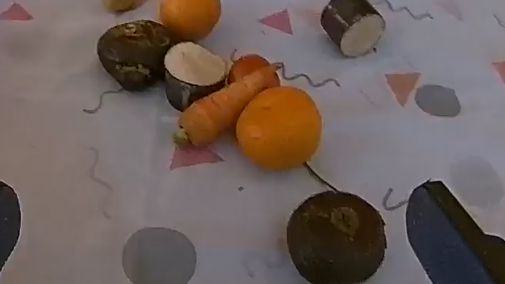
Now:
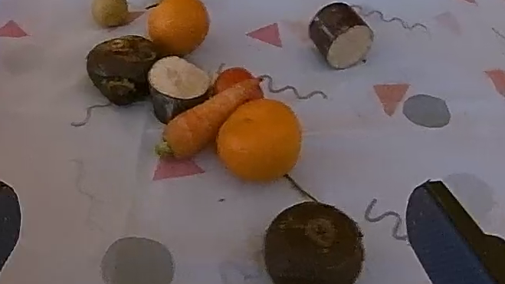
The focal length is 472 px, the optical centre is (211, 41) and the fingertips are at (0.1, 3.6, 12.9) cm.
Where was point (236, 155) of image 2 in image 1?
[256, 143]
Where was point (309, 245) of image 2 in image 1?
[334, 233]
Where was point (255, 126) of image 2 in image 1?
[274, 114]
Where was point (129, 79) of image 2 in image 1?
[144, 65]
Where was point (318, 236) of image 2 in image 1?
[342, 224]
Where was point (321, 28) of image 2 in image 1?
[335, 16]
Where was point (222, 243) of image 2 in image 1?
[244, 232]
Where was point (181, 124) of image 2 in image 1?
[199, 112]
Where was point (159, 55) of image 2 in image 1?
[173, 41]
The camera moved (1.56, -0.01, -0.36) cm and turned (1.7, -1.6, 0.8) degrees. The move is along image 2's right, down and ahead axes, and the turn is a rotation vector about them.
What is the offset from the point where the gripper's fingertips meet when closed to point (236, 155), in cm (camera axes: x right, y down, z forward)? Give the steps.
In image 1: (256, 143)
Lens distortion: small
With the camera's turn undone = (256, 143) rotated by (-1.7, 1.6, -0.8) degrees = (271, 157)
Parallax in x = 271 - 236 = 35 px
Pixels from centre = 271 - 211 = 60 px
Depth = (focal length * move right - pixels from centre * move ahead) / parallax = (472 * 1.56 - 60 * (-0.36)) / 35 = (736.32 - (-21.6)) / 35 = 757.92 / 35 = 21.7 cm
Right of the camera = (x - centre x) * depth / focal length = (236 - 211) * 21.7 / 472 = 1.1 cm
Down from the camera = (y - centre y) * depth / focal length = (155 - 41) * 21.7 / 472 = 5.2 cm
Offset = (right, down, depth) - fingertips = (1.1, 5.2, 21.7) - (0.1, 3.6, 12.9) = (1.0, 1.6, 8.8) cm
Between the fingers? no
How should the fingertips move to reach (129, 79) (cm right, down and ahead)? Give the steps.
In image 1: (144, 65)
Lens distortion: small
With the camera's turn undone = (144, 65) rotated by (-1.7, 1.6, -0.8) degrees = (158, 80)
Parallax in x = 158 - 129 = 29 px
Pixels from centre = 158 - 211 = -53 px
Depth = (focal length * move right - pixels from centre * move ahead) / parallax = (472 * 1.56 - (-53) * (-0.36)) / 29 = (736.32 - 19.08) / 29 = 717.24 / 29 = 24.7 cm
Right of the camera = (x - centre x) * depth / focal length = (129 - 211) * 24.7 / 472 = -4.3 cm
Down from the camera = (y - centre y) * depth / focal length = (79 - 41) * 24.7 / 472 = 2.0 cm
Offset = (right, down, depth) - fingertips = (-4.3, 2.0, 24.7) - (0.1, 3.6, 12.9) = (-4.4, -1.6, 11.8) cm
Between the fingers? no
